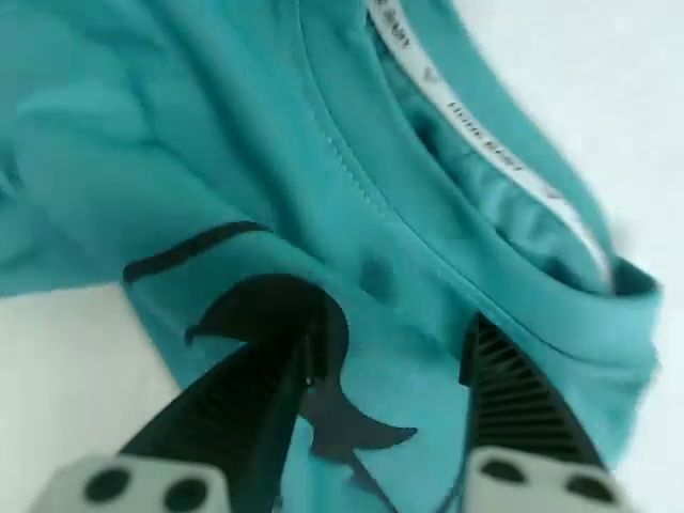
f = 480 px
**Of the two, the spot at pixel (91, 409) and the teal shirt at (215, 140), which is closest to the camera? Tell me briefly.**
The teal shirt at (215, 140), I think.

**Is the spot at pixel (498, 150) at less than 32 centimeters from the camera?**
Yes.

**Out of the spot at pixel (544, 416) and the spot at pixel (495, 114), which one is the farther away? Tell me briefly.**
The spot at pixel (495, 114), I'd say.

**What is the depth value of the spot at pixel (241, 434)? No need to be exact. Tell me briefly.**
Depth: 9 centimeters.

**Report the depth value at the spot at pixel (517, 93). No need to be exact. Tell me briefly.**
Approximately 15 centimeters.

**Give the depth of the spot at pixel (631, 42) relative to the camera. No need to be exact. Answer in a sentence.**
The depth is 15 centimeters.

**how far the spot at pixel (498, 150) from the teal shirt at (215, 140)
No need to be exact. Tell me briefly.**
Just about 8 centimeters.

